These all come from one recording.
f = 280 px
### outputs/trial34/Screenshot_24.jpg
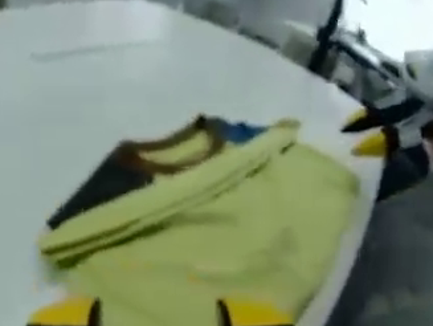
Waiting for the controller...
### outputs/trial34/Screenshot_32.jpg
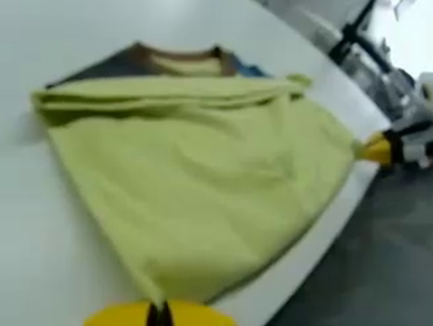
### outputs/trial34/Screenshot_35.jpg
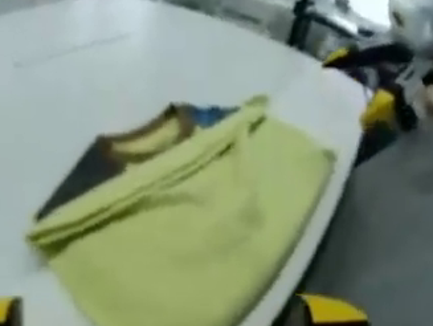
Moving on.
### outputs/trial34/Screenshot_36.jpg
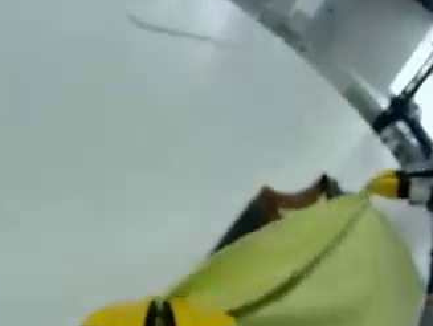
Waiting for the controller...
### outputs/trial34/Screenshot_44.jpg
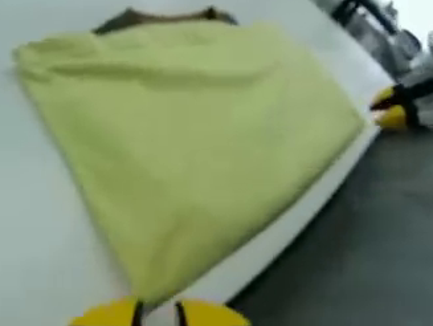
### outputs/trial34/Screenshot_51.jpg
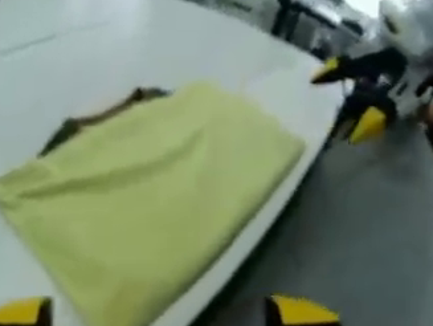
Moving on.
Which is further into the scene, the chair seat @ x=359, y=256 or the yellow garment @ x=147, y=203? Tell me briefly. The farther one is the chair seat.
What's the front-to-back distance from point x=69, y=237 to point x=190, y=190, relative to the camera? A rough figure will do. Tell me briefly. Point x=190, y=190 is 0.07 m farther back.
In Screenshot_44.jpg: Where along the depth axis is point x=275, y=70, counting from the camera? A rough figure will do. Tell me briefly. Point x=275, y=70 sits about 0.30 m away.
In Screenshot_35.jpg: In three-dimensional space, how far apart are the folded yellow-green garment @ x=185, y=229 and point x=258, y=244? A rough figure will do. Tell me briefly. They're about 0.07 m apart.
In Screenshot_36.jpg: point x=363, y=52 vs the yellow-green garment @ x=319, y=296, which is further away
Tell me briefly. Looks like point x=363, y=52.
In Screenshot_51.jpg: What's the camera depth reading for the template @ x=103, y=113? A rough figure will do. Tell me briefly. Its depth is about 0.35 m.
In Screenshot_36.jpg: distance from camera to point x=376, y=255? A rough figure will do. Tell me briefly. Somewhere near 0.28 m.
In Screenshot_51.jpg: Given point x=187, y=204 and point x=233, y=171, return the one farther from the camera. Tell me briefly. Probably point x=233, y=171.
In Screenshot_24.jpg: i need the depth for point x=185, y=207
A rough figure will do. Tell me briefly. The camera is 0.24 m from point x=185, y=207.
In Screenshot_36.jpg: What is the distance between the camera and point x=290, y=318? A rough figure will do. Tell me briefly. It's roughly 0.15 m from the lens.
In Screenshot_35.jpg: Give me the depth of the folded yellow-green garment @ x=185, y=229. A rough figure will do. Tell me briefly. Roughly 0.24 m from the viewpoint.
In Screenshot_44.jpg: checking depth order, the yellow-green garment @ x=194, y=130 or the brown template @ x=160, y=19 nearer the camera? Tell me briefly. the yellow-green garment
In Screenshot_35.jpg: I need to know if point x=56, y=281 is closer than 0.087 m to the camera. no
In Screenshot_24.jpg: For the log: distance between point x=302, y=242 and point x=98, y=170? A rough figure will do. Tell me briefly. About 0.21 m apart.
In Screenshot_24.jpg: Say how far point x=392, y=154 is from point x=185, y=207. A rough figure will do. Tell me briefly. Looks like 0.29 m.
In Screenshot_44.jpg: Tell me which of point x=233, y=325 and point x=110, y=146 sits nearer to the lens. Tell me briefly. Point x=233, y=325 is closer.
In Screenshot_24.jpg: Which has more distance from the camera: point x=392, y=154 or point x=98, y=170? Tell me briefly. It's point x=392, y=154.
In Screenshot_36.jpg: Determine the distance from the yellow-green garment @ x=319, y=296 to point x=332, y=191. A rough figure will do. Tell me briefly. Roughly 0.15 m.
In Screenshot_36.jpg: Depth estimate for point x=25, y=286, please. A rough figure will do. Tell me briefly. Roughly 0.10 m from the viewpoint.
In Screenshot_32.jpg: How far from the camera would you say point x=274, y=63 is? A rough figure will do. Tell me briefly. Point x=274, y=63 sits about 0.47 m away.
